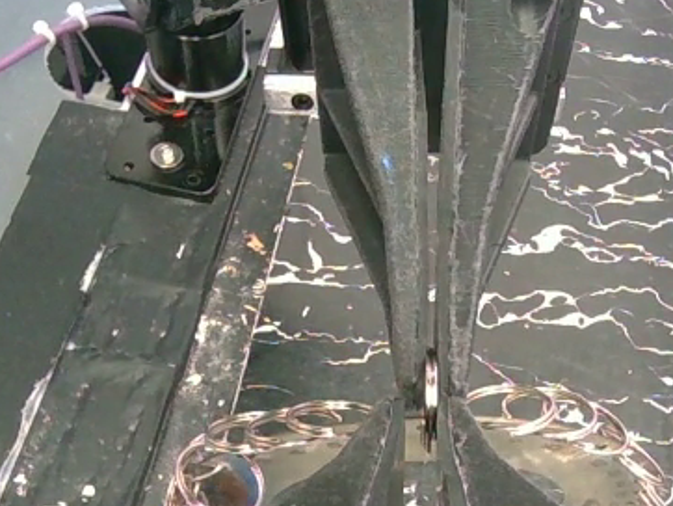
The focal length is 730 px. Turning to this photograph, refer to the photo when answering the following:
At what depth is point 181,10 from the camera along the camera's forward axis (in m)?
0.418

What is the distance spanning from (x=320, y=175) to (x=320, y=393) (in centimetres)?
15.5

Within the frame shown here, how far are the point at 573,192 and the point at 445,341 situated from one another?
39.9cm

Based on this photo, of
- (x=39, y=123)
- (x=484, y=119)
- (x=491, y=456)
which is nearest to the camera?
(x=491, y=456)

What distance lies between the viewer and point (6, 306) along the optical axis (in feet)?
1.401

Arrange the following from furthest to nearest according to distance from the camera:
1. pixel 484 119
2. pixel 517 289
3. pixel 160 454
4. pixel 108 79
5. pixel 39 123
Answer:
pixel 108 79
pixel 39 123
pixel 517 289
pixel 160 454
pixel 484 119

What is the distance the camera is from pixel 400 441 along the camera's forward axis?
0.413 feet

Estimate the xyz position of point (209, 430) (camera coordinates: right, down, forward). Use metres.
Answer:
(-0.068, 0.096, 0.397)

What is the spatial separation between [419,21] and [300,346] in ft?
0.954

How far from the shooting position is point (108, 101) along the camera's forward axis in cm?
51.8

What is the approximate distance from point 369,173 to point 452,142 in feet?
0.072

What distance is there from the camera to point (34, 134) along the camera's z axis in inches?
19.48

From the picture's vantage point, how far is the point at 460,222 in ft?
0.460

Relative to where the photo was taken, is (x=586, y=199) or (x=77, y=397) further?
(x=586, y=199)

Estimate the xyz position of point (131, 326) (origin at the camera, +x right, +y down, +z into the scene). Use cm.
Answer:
(-11.6, 4.3, 43.0)

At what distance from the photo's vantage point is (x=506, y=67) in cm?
13.7

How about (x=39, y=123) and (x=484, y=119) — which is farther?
(x=39, y=123)

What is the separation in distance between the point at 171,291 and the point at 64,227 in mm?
76

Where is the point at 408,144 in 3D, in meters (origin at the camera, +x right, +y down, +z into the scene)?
(0.014, -0.021, 0.141)

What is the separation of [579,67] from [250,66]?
0.259 metres

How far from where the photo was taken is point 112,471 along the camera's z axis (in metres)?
0.385

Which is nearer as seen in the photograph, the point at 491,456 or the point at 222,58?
the point at 491,456

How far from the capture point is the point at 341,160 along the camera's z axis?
18.4cm
